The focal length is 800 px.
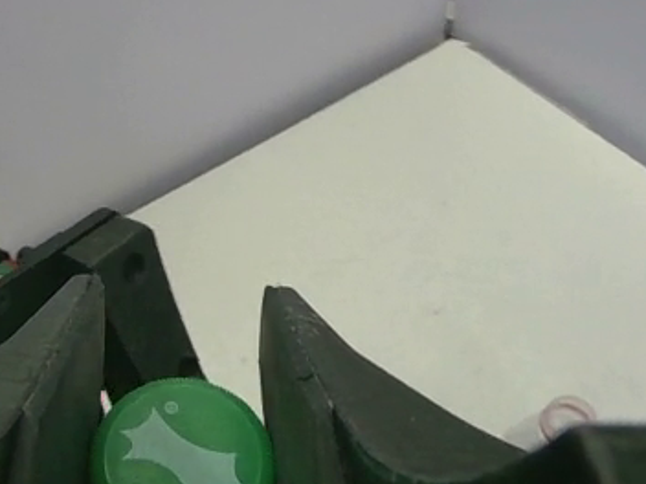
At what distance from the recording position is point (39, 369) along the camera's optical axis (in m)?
0.095

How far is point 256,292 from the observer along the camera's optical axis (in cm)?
78.1

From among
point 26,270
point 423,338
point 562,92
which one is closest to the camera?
point 26,270

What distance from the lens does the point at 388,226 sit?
828 millimetres

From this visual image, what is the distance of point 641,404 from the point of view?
2.319 feet

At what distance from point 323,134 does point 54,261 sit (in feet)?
2.401

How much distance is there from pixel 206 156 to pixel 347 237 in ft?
0.612

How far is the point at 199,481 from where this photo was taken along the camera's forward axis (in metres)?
0.123

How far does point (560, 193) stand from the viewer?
2.778ft

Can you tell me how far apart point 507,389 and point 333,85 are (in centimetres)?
39.9

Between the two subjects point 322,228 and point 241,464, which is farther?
point 322,228

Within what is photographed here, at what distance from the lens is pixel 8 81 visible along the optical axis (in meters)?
0.659

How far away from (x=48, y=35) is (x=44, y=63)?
2.7 centimetres

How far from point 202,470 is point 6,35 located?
600 millimetres

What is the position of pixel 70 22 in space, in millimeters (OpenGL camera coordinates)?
(-219, 191, -661)

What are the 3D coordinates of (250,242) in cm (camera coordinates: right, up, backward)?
(-7.6, 0.0, -81.7)

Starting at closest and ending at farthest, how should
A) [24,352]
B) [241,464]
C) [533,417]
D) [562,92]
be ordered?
[24,352] < [241,464] < [533,417] < [562,92]

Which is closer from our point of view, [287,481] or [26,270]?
[287,481]

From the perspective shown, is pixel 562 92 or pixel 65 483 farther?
pixel 562 92

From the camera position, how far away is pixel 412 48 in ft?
3.194

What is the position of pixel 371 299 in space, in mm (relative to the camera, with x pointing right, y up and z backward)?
(43, -54, -774)

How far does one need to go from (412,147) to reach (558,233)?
17.9 cm

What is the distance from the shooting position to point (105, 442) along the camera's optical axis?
12.4 centimetres
